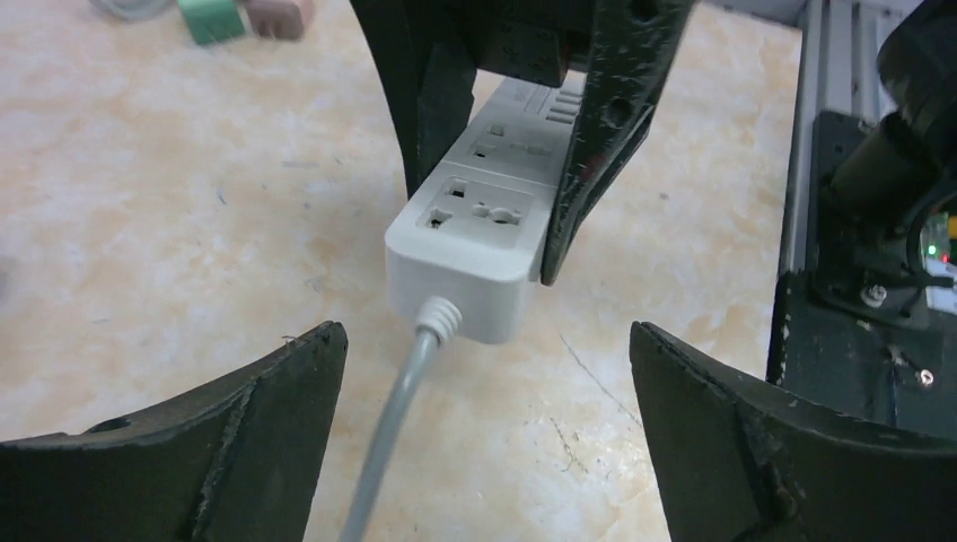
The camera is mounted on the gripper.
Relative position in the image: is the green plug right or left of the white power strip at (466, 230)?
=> left
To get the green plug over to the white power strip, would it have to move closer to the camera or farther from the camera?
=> closer
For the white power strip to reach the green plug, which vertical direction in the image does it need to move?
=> up
